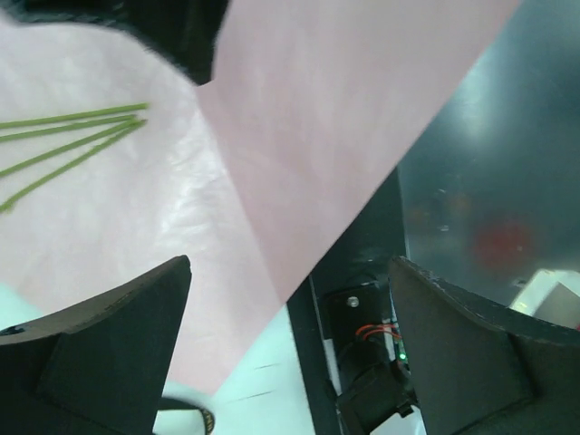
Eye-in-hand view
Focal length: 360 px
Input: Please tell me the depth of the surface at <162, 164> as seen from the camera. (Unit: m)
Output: Roughly 0.395 m.
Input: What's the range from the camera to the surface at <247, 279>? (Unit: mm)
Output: Maybe 439 mm.
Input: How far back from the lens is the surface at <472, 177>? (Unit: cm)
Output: 44.2 cm, roughly.
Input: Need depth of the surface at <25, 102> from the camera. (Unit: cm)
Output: About 36.3 cm from the camera.
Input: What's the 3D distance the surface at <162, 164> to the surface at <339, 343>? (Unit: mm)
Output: Somewhere around 312 mm.
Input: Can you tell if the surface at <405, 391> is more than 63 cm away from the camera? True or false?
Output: False
